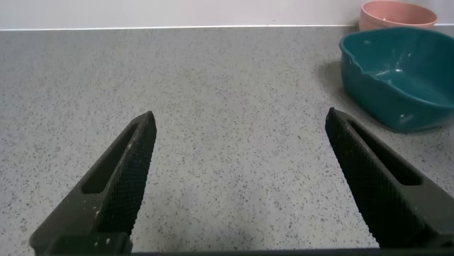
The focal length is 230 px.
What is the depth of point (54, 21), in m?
0.580
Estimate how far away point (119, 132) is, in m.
0.335
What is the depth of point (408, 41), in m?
0.419
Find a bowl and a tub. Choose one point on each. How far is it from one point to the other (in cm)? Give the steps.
Bowl: pixel (397, 14), depth: about 53.9 cm
Tub: pixel (401, 75), depth: about 43.6 cm
Difference in the image plane: about 18.3 cm
Depth difference = 53.9 - 43.6 = 10.3 cm
Distance = sqrt(difference in the image plane^2 + depth difference^2) = sqrt(18.3^2 + 10.3^2) = 21.0 cm
